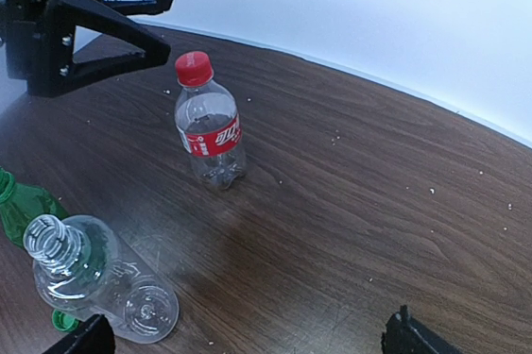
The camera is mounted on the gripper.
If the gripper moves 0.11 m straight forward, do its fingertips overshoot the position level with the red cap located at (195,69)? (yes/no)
No
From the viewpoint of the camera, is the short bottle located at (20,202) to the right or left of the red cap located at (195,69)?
Left
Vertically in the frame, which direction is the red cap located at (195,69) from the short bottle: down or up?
Up
